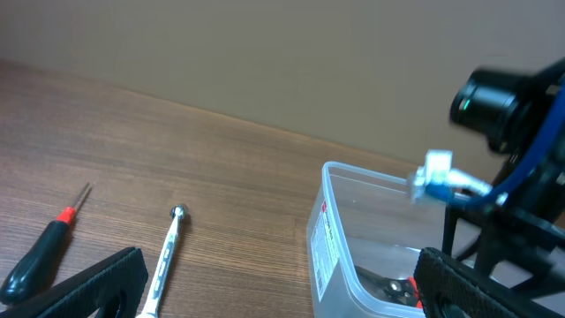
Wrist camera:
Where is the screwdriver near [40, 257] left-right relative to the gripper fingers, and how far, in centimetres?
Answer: Left by 19.9 cm
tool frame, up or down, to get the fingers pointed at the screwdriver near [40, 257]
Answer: Down
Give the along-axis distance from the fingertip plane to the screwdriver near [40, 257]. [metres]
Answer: 0.102 m
